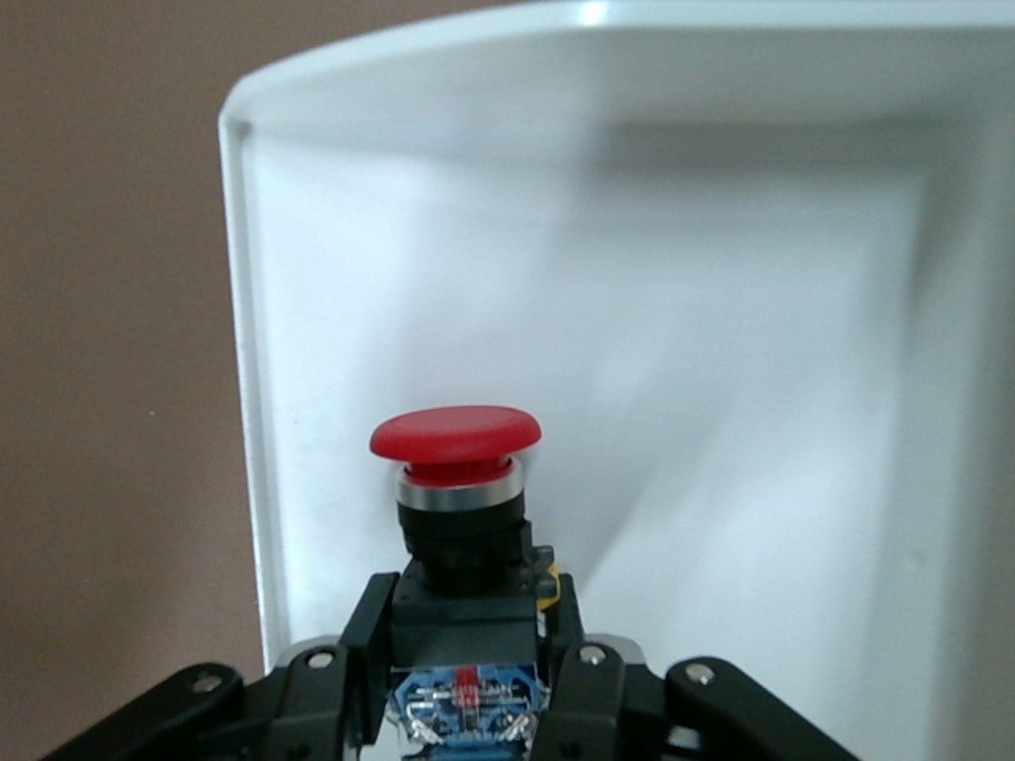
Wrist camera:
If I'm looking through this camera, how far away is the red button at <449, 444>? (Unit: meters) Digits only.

0.144

